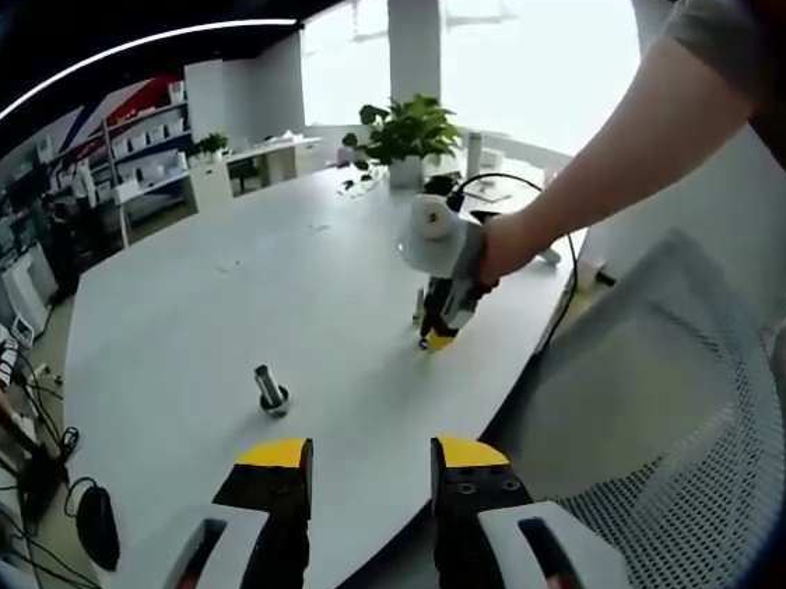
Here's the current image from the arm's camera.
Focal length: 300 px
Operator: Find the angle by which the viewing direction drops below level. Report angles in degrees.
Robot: 36
